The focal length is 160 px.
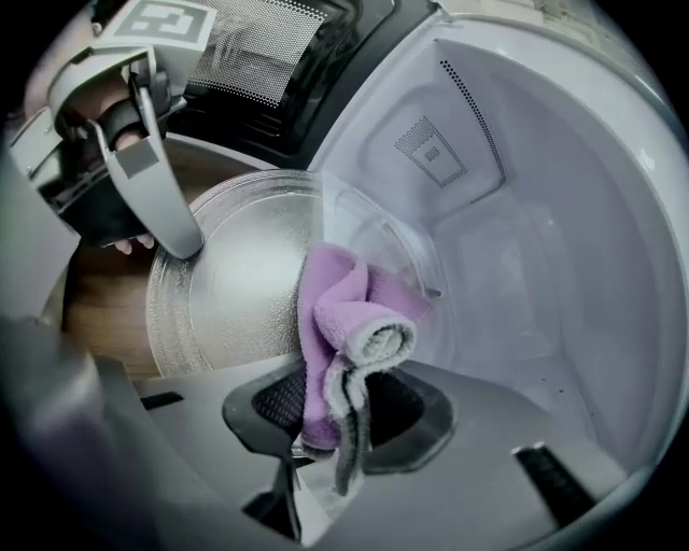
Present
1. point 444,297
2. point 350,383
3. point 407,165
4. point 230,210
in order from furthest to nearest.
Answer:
point 444,297 → point 407,165 → point 230,210 → point 350,383

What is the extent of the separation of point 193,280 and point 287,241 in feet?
0.26

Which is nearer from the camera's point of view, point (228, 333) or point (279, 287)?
point (228, 333)

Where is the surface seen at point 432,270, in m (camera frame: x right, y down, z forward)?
(0.152, -0.005, 0.264)

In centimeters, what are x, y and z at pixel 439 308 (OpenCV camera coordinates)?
(15.5, 5.7, 24.1)

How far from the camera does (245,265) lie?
0.369 feet

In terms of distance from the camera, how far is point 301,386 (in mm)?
82

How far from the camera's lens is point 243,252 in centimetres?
11.4

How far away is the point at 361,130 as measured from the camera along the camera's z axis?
0.450 ft

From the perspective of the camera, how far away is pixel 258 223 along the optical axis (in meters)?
0.12

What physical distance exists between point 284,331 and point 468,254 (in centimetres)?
32.4

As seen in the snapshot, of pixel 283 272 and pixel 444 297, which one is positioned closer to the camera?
pixel 283 272

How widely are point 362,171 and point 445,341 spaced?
0.28 metres

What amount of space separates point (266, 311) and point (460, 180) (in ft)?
1.10

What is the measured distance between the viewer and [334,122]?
13.3 cm

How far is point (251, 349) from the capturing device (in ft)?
0.33

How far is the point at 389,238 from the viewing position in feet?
0.69

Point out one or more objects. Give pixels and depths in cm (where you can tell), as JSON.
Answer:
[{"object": "folded purple cloth", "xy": [346, 322]}, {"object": "plate", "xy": [233, 285], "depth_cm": 10.4}]
